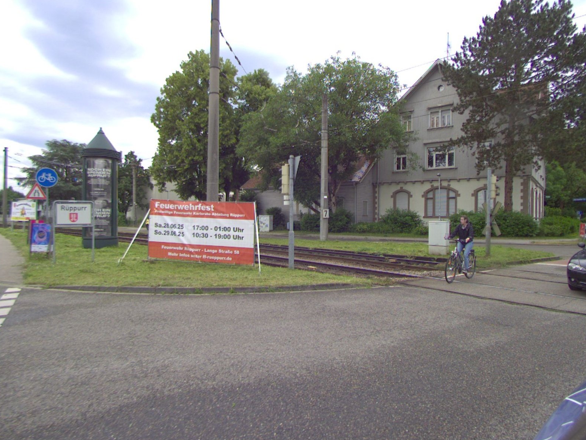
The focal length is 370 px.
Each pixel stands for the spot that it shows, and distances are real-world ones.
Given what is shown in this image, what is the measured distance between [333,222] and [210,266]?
23532mm

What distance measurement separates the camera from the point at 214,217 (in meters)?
10.9

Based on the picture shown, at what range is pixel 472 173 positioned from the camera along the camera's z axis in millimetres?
32051

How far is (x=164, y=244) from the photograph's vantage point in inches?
441

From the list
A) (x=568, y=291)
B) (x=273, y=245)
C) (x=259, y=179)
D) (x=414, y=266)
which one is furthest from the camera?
(x=259, y=179)

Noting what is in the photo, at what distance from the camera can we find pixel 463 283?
9.30 m

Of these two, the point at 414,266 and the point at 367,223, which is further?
the point at 367,223

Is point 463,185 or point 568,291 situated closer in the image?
point 568,291

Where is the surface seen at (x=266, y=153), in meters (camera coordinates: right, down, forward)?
(-2.26, -5.49, 31.87)

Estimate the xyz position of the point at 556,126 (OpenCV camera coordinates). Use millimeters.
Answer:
(17052, -5809, 24518)

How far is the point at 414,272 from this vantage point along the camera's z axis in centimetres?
1150

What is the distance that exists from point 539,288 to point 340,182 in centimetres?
2515

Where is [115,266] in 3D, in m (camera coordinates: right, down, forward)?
(-4.60, 1.15, 9.42)

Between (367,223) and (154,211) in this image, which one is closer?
(154,211)

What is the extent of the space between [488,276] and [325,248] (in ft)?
31.0

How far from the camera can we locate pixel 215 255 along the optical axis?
10910 mm

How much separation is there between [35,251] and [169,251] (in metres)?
5.65

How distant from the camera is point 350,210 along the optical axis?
35100 mm

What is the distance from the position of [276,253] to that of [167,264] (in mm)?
7684

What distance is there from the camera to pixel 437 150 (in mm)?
33896

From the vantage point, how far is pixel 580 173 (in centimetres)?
4931

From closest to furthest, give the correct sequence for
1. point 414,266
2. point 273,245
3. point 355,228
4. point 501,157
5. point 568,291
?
point 568,291
point 414,266
point 273,245
point 501,157
point 355,228

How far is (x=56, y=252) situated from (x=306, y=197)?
23.1 metres
